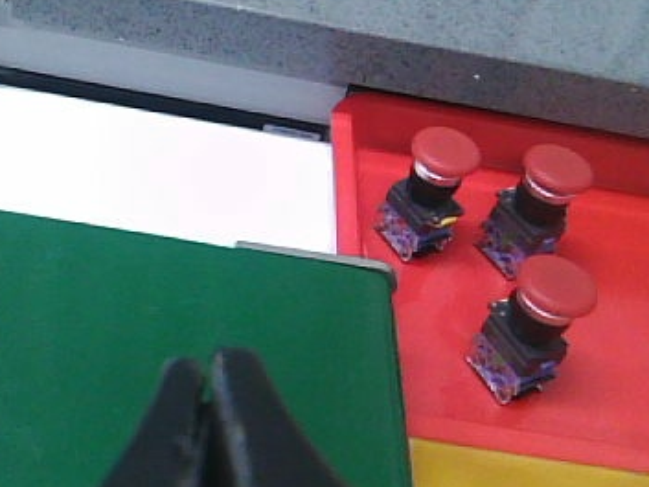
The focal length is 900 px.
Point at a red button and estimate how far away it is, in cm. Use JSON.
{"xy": [557, 291], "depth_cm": 42.7}
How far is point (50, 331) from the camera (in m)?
0.376
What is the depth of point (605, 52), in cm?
56.1
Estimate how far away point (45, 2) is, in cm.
54.0
